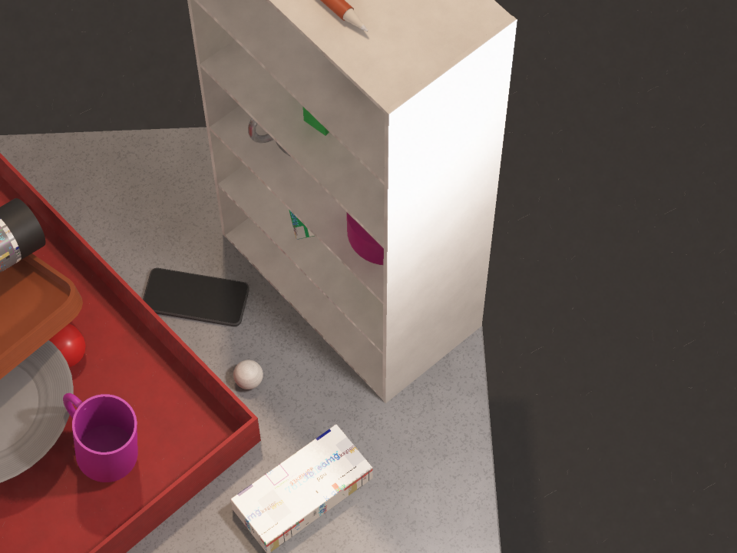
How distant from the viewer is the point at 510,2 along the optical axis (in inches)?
149.25

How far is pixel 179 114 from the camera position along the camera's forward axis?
144.21 inches

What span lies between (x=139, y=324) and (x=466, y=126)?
2.326 feet

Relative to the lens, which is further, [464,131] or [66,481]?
[66,481]

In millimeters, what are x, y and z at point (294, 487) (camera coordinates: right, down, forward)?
(-96, 272, 2356)

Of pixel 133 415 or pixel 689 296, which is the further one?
pixel 689 296

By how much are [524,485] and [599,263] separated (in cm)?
48.3

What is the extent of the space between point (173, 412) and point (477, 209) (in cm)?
53.9

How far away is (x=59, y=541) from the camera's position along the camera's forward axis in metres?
2.360

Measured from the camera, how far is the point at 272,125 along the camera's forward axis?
2.157 metres

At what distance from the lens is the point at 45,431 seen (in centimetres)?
236.4

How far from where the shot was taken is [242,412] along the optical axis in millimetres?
2389

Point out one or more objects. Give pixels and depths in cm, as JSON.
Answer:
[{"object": "ball", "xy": [248, 374], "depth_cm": 243.3}, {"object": "box", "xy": [302, 488], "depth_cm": 235.5}]

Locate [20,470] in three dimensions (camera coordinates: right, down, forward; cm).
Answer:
(-44.6, 24.8, 233.7)

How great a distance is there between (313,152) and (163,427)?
19.76 inches

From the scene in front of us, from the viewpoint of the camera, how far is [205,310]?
2512 mm

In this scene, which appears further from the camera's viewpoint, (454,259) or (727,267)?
(727,267)

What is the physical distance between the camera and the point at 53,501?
2.386m
